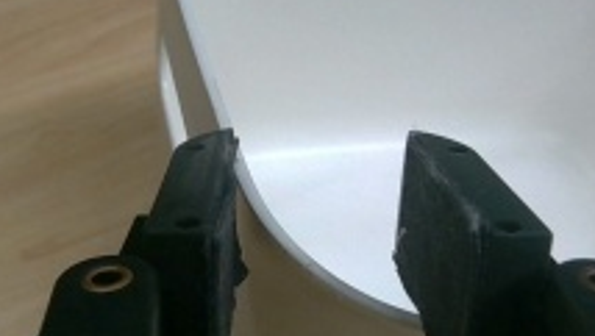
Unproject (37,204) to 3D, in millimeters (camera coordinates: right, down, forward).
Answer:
(-117, 16, 264)

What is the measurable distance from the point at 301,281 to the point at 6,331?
17.4 cm

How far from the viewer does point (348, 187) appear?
0.295 meters

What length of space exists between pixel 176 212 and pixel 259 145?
219 millimetres

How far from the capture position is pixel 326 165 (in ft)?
0.993

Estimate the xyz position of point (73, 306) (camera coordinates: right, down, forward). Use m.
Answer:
(-0.024, 0.015, 0.064)

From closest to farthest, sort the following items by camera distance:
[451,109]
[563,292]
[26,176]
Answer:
[563,292], [26,176], [451,109]

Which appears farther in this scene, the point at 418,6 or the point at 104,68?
the point at 104,68

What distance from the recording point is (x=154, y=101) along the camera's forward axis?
1.057 feet

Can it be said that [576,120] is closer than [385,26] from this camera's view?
No

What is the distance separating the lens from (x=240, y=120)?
28.9 centimetres

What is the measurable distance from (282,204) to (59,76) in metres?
0.145

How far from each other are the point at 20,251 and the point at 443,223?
0.212m

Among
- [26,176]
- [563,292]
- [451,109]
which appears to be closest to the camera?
[563,292]

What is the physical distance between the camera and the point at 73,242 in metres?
0.255

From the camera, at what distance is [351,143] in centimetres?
31.3

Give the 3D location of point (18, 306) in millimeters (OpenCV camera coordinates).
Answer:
(-110, 55, 231)

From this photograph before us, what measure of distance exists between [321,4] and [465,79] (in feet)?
0.304

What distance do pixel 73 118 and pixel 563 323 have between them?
27.7cm

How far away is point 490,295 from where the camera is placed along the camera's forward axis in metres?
0.078

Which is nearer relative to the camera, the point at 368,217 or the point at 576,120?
the point at 368,217

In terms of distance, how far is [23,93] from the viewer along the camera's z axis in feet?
1.007

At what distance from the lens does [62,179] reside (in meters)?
0.276
